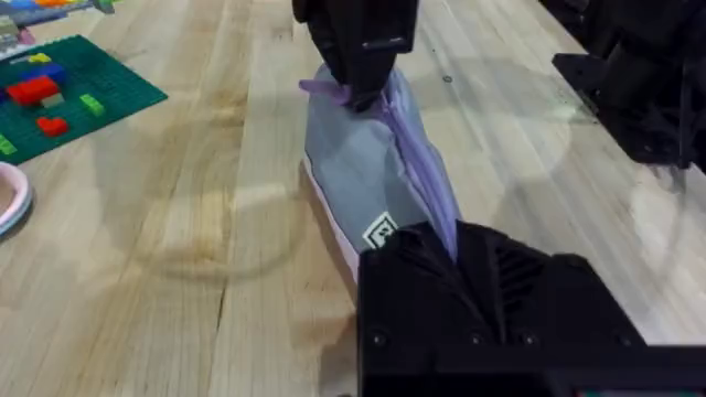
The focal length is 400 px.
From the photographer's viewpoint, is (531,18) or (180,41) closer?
(180,41)

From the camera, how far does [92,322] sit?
0.240 meters

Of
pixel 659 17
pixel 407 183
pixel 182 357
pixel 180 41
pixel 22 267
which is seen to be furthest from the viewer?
pixel 180 41

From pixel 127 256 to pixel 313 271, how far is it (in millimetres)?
126

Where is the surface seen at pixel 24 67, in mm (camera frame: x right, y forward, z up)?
(-305, 377, 127)

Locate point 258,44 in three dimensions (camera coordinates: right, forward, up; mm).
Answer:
(-109, 479, 188)

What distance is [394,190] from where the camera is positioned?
21.5 cm

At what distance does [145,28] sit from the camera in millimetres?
478

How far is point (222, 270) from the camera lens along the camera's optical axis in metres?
0.272

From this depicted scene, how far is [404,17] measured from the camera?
0.191 meters

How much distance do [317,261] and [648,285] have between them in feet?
0.816

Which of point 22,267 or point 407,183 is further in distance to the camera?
point 22,267

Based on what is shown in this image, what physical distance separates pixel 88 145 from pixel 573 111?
0.488 meters

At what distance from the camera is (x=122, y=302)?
250 mm

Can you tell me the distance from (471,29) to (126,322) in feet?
1.801

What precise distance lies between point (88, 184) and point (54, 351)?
133 mm

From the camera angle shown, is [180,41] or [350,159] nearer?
[350,159]

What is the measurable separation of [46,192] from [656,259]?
47.4 cm

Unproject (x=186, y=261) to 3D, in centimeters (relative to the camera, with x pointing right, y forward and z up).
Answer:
(-11.1, 27.4, -4.0)

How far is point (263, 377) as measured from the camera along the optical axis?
229 millimetres

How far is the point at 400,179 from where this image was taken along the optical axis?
0.213 metres

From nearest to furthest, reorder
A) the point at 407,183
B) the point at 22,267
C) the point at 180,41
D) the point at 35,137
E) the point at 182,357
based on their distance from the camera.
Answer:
the point at 407,183, the point at 182,357, the point at 22,267, the point at 35,137, the point at 180,41

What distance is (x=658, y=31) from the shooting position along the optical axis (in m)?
0.377
